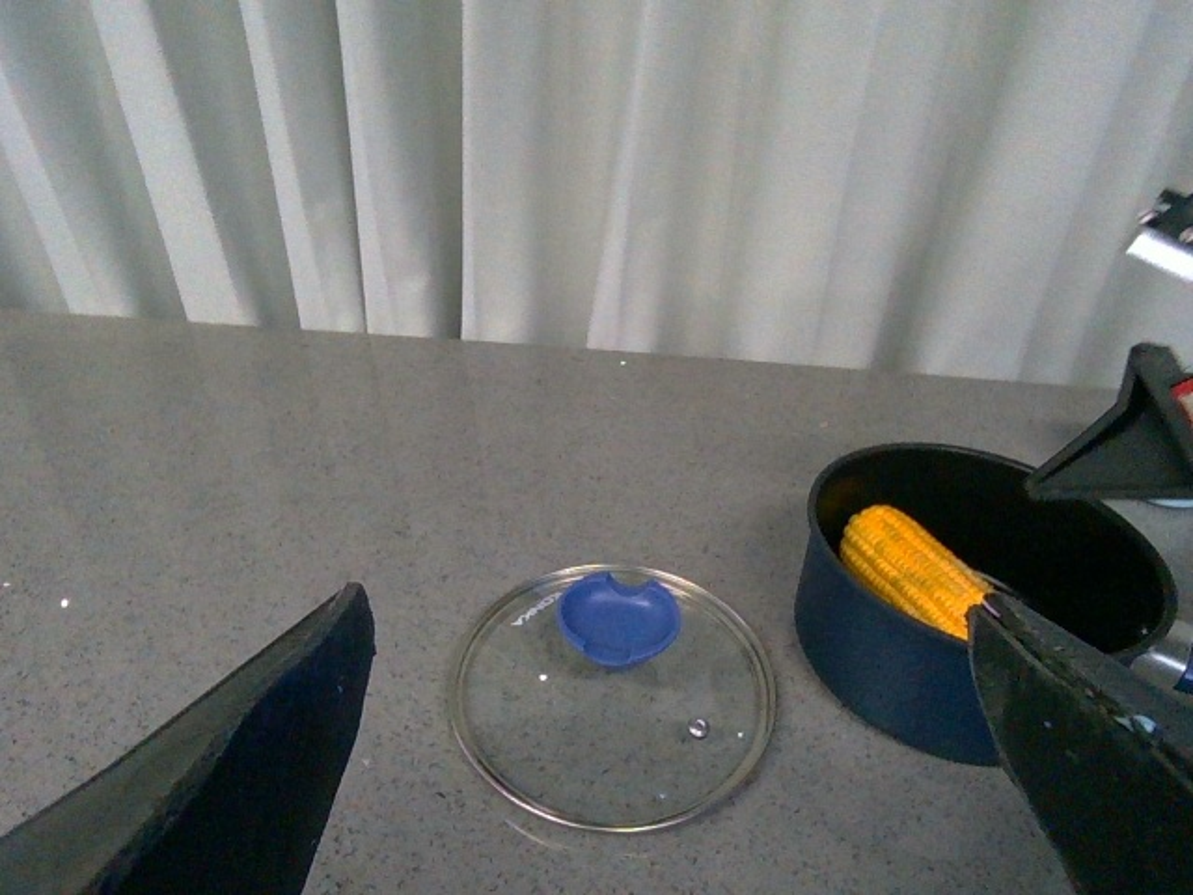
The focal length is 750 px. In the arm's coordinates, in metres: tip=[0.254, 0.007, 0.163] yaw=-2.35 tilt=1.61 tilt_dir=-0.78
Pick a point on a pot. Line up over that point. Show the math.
Pot: pixel (895, 653)
Spot straight below the gripper: below the picture
Gap right in the picture ≈ 0.135 m
Gap up in the picture ≈ 0.178 m
Picture right, in the arm's axes = (cos(yaw), sin(yaw)) = (cos(-2.35), sin(-2.35)) = (-0.703, -0.711)
Picture up, in the arm's axes = (-sin(yaw), cos(yaw)) = (0.711, -0.703)
Move = gap right × picture right + gap up × picture up = 0.135 × (-0.703, -0.711) + 0.178 × (0.711, -0.703) = (0.032, -0.221) m
New position = tip + move = (0.254, 0.007) + (0.032, -0.221) = (0.286, -0.214) m
Length of the move = √(0.032² + (-0.221)²) = 0.223 m
Lined up to begin with (within 0.02 m)? 0.223 ≥ 0.02, so no
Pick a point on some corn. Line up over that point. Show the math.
Corn: pixel (916, 569)
Spot straight below the gripper: below the picture
Gap right in the picture ≈ 0.166 m
Gap up in the picture ≈ 0.237 m
Picture right, in the arm's axes = (cos(yaw), sin(yaw)) = (cos(-2.35), sin(-2.35)) = (-0.703, -0.711)
Picture up, in the arm's axes = (-sin(yaw), cos(yaw)) = (0.711, -0.703)
Move = gap right × picture right + gap up × picture up = 0.166 × (-0.703, -0.711) + 0.237 × (0.711, -0.703) = (0.052, -0.285) m
New position = tip + move = (0.254, 0.007) + (0.052, -0.285) = (0.306, -0.278) m
Length of the move = √(0.052² + (-0.285)²) = 0.290 m
Lined up to begin with (within 0.02 m)? 0.290 ≥ 0.02, so no
